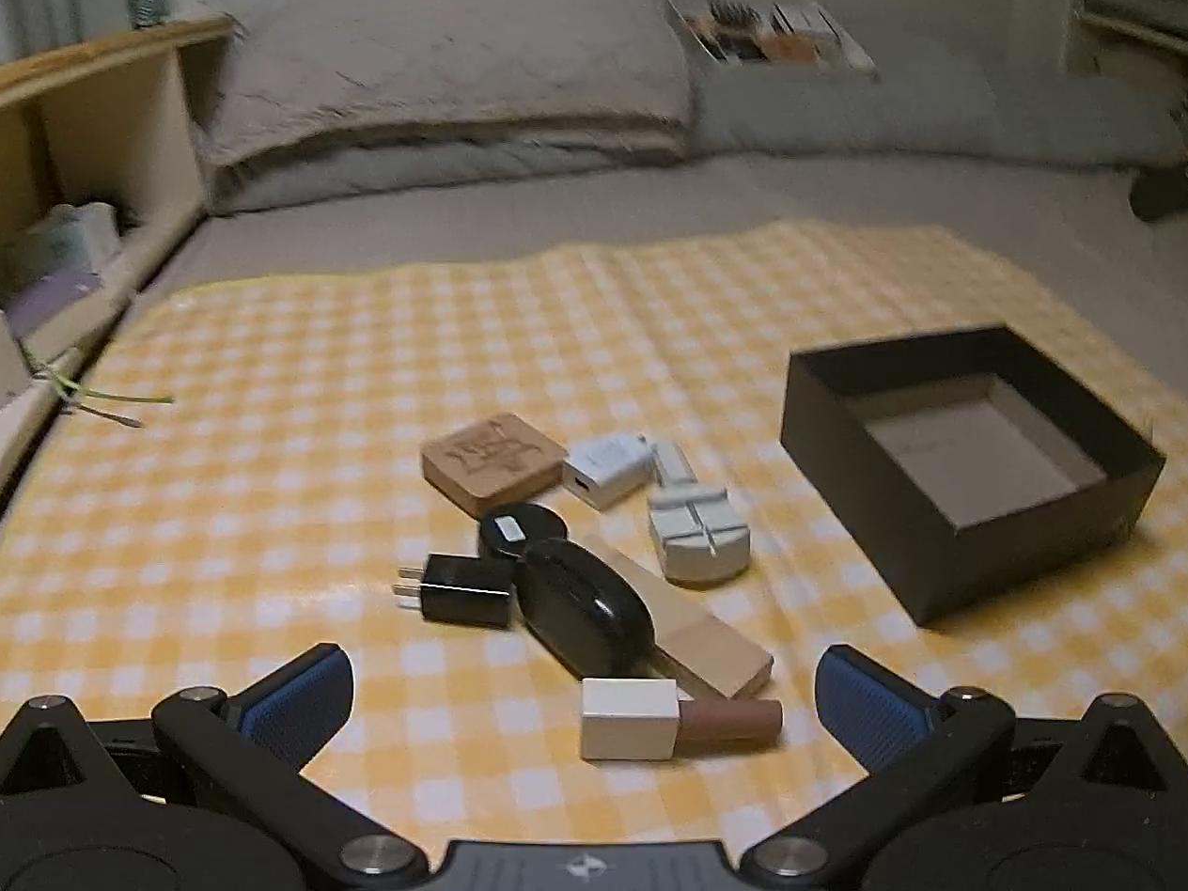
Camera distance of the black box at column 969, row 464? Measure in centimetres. ~42.6 cm
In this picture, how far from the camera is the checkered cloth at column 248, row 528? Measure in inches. ~15.3 in
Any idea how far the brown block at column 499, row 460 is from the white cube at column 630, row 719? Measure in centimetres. ~20.5 cm
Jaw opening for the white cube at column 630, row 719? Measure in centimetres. ~3.8 cm
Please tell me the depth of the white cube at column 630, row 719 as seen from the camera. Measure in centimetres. ~26.5 cm
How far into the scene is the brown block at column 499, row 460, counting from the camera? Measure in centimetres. ~42.7 cm
